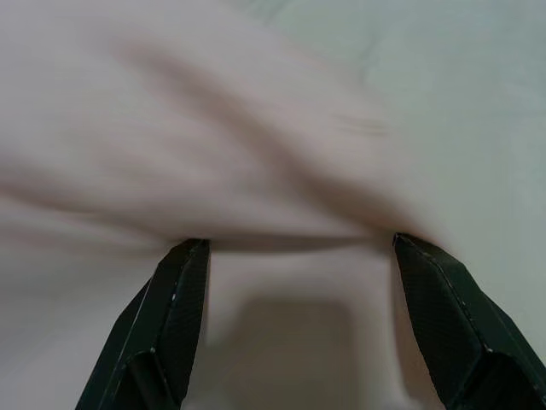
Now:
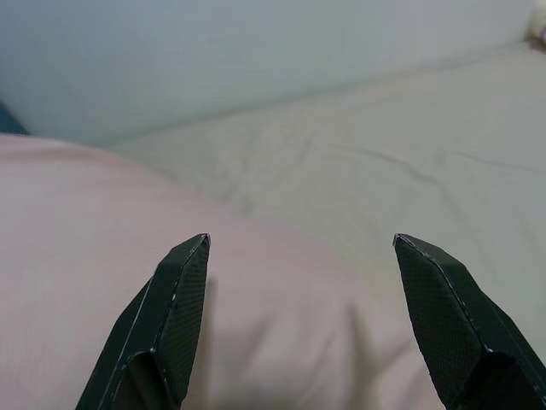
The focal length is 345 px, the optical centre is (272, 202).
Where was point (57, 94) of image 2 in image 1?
out of view
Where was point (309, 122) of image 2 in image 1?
out of view
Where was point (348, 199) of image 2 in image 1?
out of view
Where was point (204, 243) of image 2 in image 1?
on the gripper
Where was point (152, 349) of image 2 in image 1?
on the gripper
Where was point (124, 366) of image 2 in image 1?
on the gripper
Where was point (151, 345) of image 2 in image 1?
on the gripper
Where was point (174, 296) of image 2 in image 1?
on the gripper
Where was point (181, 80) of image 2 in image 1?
out of view
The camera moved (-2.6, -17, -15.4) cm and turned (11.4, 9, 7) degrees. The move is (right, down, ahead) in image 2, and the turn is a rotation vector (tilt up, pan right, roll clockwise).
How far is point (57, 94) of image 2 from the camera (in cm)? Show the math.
In image 1: out of view, so can't triangulate
Depth ≈ 84.7 cm
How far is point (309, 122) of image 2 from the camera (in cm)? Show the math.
In image 1: out of view, so can't triangulate
Depth ≈ 77.2 cm
